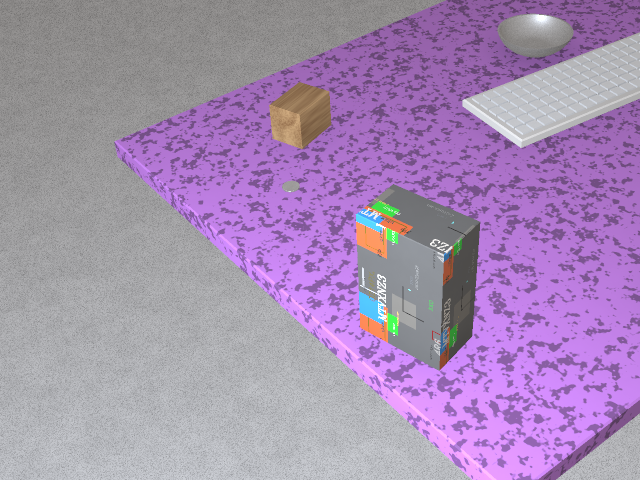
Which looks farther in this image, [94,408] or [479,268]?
[94,408]

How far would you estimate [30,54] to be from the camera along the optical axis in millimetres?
3487

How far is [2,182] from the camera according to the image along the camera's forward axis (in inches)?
112.35

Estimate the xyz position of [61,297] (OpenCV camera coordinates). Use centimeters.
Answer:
(-68.3, 15.2, 243.5)

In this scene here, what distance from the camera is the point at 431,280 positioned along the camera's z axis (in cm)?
88.0

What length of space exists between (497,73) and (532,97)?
0.107 meters

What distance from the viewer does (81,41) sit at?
3545 millimetres

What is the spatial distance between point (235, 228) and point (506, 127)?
0.403 metres

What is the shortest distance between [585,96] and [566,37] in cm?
16.8

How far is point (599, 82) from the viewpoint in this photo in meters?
1.332

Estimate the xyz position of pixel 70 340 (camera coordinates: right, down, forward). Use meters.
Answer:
(-0.626, 0.252, 2.310)

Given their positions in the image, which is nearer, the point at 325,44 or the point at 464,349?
the point at 464,349

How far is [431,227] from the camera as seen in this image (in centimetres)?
88.0

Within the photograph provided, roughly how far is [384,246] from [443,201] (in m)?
0.289

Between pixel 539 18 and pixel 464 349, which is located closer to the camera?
pixel 464 349

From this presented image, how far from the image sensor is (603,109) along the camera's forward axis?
50.83 inches

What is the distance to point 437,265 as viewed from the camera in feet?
2.828

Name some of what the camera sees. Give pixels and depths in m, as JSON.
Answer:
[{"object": "block", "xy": [300, 115], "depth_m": 1.239}, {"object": "box", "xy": [417, 274], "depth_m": 0.889}]
